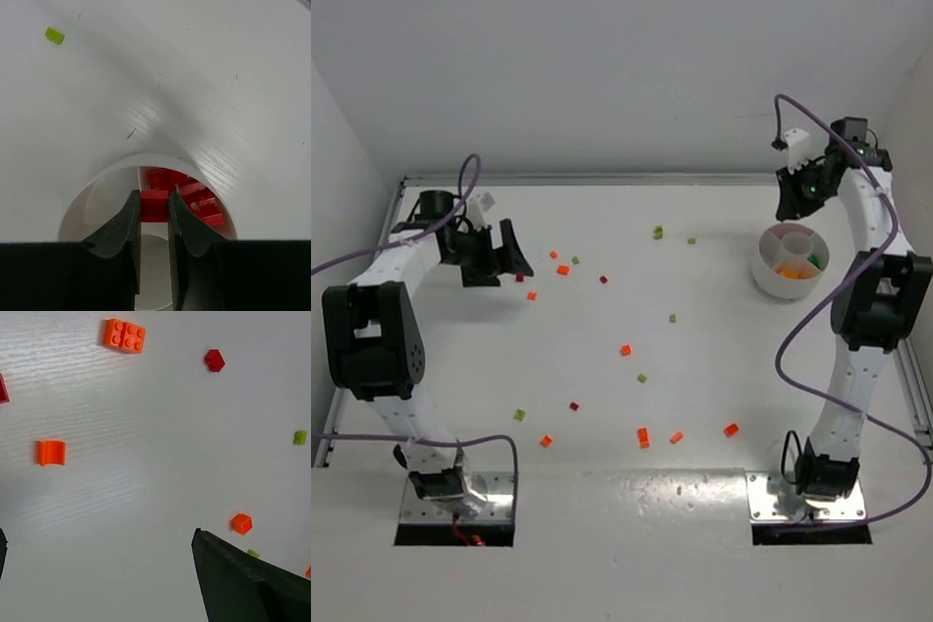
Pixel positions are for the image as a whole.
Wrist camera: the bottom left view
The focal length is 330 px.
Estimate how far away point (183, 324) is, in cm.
24.7
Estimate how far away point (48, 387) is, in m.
0.21
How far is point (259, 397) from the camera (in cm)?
32.1
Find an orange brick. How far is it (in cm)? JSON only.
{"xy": [125, 335], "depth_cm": 21.3}
